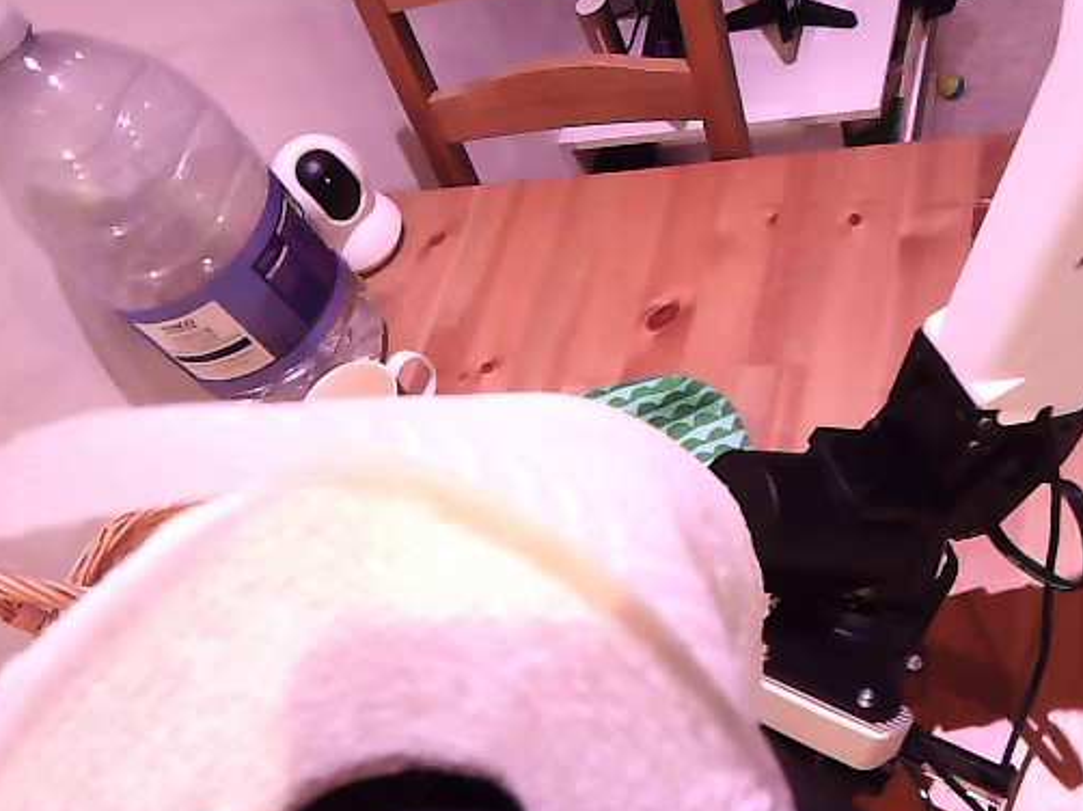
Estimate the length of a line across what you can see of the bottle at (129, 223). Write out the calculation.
Physical size ~ 15.3 cm
Endpoints: (67, 273), (241, 134)
Size in the image = sqrt((241 - 67)**2 + (273 - 134)**2) = 223 px
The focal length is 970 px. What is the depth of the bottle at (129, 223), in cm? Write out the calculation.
Distance from the camera = focal length * physical size / size in the image = 970 * 15.3 / 223 = 66.6 cm
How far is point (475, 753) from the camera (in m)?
0.092
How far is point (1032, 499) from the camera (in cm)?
56.8
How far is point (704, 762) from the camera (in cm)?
9.4
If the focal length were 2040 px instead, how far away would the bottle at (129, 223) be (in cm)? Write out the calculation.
Distance from the camera = focal length * physical size / size in the image = 2040 * 15.3 / 223 = 140.0 cm
